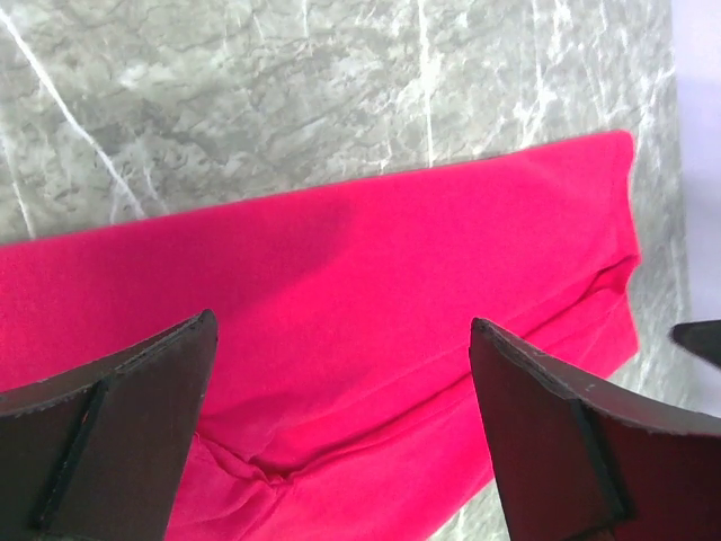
Q: distance gripper fingertips→the cloth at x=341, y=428?
[1] 0.178 m
[2] 0.104 m
A: 2
